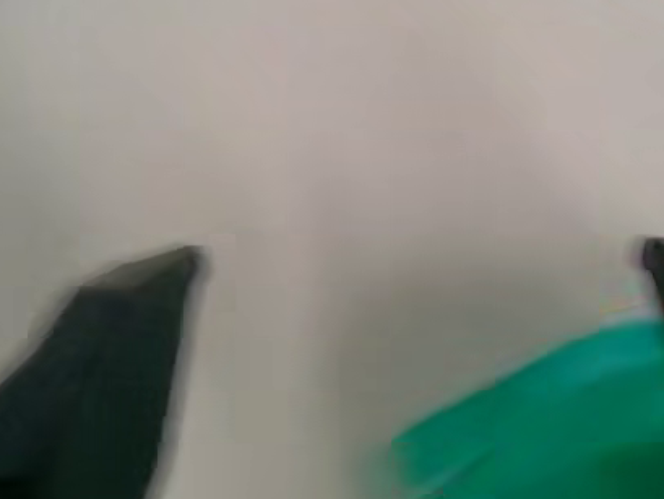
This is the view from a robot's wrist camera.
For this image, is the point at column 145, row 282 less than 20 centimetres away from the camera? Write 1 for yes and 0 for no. 1
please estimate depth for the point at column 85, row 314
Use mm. It's 71 millimetres away.
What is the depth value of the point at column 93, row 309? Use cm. 7.2 centimetres.
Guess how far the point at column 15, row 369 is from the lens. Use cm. 6.5 centimetres from the camera.
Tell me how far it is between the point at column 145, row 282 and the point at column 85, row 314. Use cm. That's roughly 1.0 centimetres.
